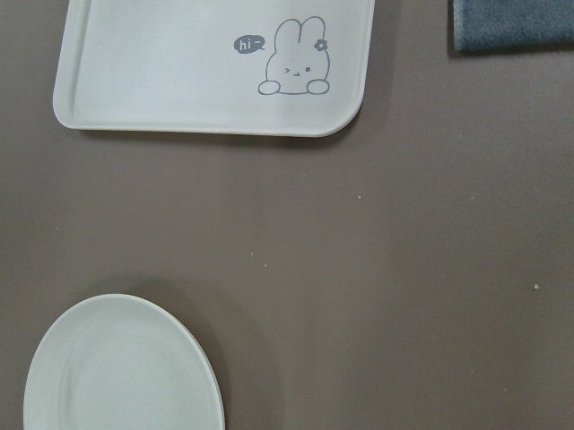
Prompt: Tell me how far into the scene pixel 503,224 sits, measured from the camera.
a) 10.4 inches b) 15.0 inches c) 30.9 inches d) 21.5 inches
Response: a) 10.4 inches

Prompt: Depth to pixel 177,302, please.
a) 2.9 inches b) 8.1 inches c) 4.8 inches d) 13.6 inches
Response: d) 13.6 inches

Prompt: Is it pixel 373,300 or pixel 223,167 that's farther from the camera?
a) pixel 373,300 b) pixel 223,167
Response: b) pixel 223,167

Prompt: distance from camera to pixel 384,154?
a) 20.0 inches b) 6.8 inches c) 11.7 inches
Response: c) 11.7 inches

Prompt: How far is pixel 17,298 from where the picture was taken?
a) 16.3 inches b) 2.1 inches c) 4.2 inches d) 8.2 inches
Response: a) 16.3 inches

